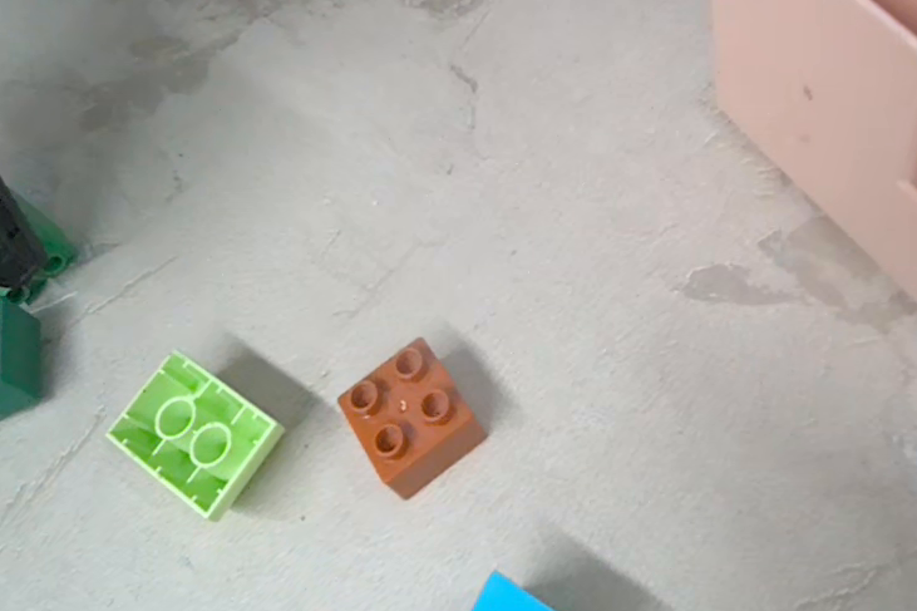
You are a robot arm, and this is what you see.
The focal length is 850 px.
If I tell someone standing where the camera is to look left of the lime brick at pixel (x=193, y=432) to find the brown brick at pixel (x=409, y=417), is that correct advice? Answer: No.
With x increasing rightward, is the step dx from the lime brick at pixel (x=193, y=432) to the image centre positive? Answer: Yes.
